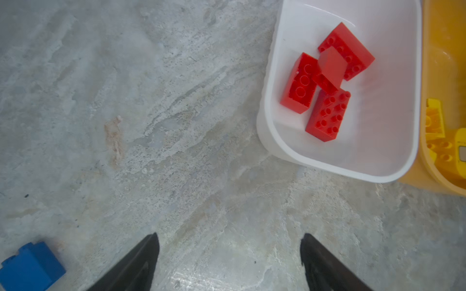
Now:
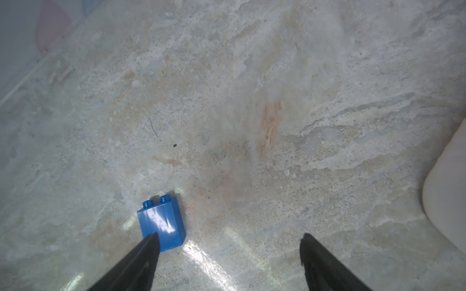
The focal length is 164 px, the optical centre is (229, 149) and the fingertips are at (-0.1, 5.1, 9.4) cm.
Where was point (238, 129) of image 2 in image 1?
[85, 154]
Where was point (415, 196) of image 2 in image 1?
[258, 140]
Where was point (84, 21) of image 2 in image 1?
out of view
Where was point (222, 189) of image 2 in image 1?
[88, 212]
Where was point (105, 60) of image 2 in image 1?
out of view
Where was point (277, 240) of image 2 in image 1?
[157, 231]
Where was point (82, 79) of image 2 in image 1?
out of view
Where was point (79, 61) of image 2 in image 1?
out of view
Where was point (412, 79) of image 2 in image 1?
[221, 56]
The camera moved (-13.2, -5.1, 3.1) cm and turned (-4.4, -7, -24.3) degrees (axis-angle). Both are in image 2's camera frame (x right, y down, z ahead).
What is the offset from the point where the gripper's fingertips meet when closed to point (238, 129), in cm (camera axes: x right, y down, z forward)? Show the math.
Match in image 1: (85, 154)
Lens distortion: small
Corrected for the turn = (85, 154) rotated by (4.4, 7, 24.3) degrees = (127, 91)
Parallax in x = 127 - 238 = -111 px
Pixels from centre = 127 - 229 = -102 px
Depth = (focal length * move right - pixels from centre * move ahead) / parallax = (164 * (-13.2) - (-102) * 3.1) / (-111) = (-2164.8 - (-316.2)) / (-111) = -1848.6 / (-111) = 16.7 cm
Right of the camera = (x - centre x) * depth / focal length = (238 - 229) * 16.7 / 164 = 0.9 cm
Down from the camera = (y - centre y) * depth / focal length = (129 - 149) * 16.7 / 164 = -2.0 cm
From the fingertips = (right, down, depth) - fingertips = (0.9, -2.0, 16.7) - (-0.1, 5.1, 9.4) = (1.0, -7.1, 7.3) cm
If I closed now, would that point be between the fingertips? no
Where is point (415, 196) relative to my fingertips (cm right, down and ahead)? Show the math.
Match in image 1: (258, 140)
Lens distortion: small
Corrected for the turn = (258, 140) rotated by (4.4, 7, 24.3) degrees = (283, 145)
Parallax in x = 283 - 415 = -132 px
Pixels from centre = 283 - 229 = 54 px
Depth = (focal length * move right - pixels from centre * move ahead) / parallax = (164 * (-13.2) - 54 * 3.1) / (-132) = (-2164.8 - 167.4) / (-132) = -2332.2 / (-132) = 17.7 cm
Right of the camera ~ 20.3 cm
Down from the camera ~ 4.7 cm
From the fingertips = (right, down, depth) - fingertips = (20.3, 4.7, 17.7) - (-0.1, 5.1, 9.4) = (20.4, -0.4, 8.3) cm
If I closed now, would that point be between the fingertips? no
